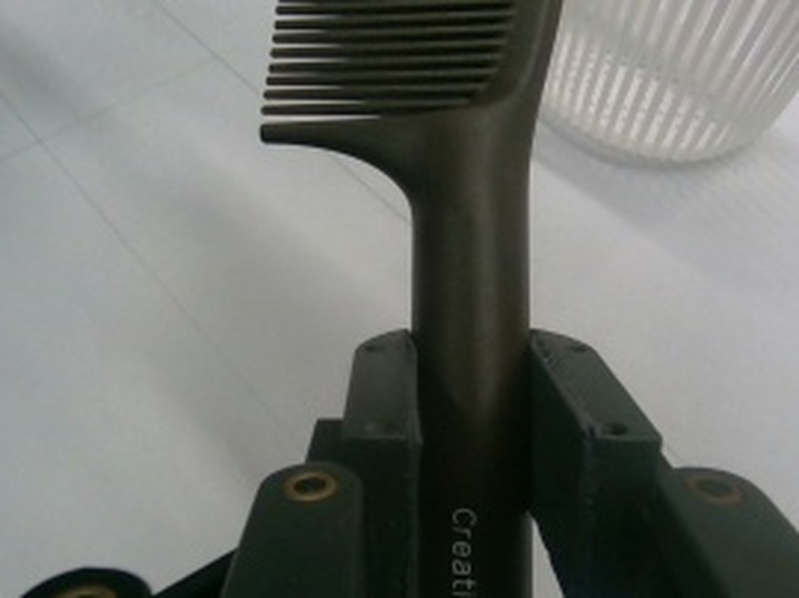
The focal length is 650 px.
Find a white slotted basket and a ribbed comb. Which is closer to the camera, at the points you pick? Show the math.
White slotted basket: at (679, 72), depth ~ 24.0 cm
Ribbed comb: at (374, 57), depth ~ 9.0 cm
Depths: 9.0 < 24.0
Closer: ribbed comb
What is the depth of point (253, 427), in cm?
21.7
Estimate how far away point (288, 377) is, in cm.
22.7
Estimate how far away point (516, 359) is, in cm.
9.0
